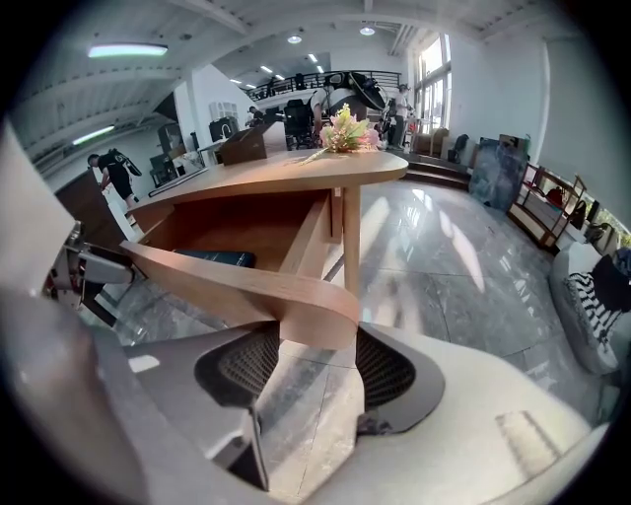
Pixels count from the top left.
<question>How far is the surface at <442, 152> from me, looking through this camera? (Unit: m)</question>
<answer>Looks like 2.309 m.</answer>
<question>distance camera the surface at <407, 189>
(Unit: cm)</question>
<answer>Maybe 139.2 cm.</answer>
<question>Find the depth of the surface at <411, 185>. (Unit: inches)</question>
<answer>Roughly 59.0 in from the viewpoint.</answer>
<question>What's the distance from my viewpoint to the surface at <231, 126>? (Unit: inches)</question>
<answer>It's 92.7 in away.</answer>
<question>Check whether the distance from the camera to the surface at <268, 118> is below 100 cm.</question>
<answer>No</answer>
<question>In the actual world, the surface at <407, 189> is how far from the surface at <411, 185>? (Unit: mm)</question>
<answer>Around 203 mm, point to point.</answer>
